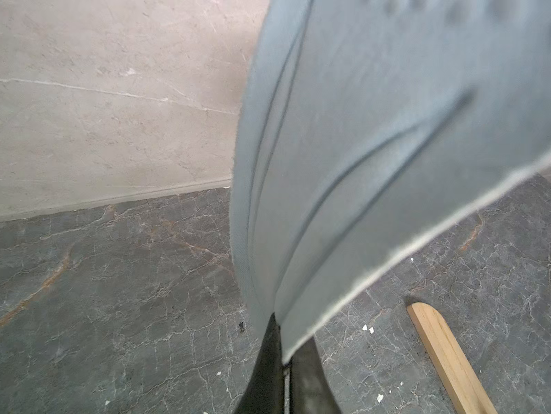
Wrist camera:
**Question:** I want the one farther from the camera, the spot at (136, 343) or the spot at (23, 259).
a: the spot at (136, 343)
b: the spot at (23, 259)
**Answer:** b

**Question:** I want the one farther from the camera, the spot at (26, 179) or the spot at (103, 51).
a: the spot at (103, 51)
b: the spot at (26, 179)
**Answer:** b

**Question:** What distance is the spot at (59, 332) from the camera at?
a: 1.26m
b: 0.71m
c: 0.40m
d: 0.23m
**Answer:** d

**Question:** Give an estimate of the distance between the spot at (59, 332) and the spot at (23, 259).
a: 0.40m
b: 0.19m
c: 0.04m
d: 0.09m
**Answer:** d

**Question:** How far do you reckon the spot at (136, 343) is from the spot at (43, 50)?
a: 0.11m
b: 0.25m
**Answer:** b

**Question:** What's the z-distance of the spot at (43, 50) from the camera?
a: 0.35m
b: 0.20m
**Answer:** b

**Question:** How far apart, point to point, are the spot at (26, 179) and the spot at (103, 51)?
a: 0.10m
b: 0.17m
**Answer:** b

